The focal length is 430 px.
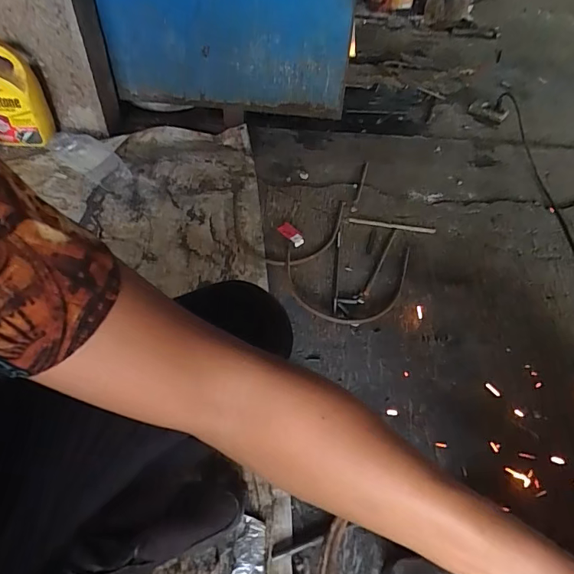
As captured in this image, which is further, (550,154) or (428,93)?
(428,93)

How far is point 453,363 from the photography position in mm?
873

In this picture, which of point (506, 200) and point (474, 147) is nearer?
point (506, 200)

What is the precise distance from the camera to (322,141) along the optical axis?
142.6 centimetres

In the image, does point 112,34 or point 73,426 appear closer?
point 73,426

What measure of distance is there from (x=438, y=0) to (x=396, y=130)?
1.087m

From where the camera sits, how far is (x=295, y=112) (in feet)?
4.546

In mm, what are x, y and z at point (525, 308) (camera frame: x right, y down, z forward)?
(533, 49, 963)

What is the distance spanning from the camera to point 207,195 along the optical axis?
124.3 centimetres

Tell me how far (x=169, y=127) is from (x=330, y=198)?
0.625 meters

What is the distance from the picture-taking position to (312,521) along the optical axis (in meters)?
0.687

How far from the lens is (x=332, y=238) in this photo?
1113mm

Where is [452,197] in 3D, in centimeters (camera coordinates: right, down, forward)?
(47.4, -25.5, 123.2)

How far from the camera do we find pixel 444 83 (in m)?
1.699

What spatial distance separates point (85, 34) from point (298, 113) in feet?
2.289

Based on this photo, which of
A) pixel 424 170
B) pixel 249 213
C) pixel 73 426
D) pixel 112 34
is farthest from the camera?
pixel 112 34

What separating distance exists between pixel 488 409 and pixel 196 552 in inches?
22.34

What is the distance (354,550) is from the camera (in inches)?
26.04

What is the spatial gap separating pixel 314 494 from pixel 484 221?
3.499 feet

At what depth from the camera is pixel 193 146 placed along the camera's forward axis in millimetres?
1429

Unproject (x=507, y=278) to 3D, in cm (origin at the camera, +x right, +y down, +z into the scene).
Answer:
(52.7, -1.9, 102.7)

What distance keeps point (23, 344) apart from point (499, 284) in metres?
1.019

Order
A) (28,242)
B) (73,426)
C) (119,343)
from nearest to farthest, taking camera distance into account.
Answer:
(28,242) → (119,343) → (73,426)
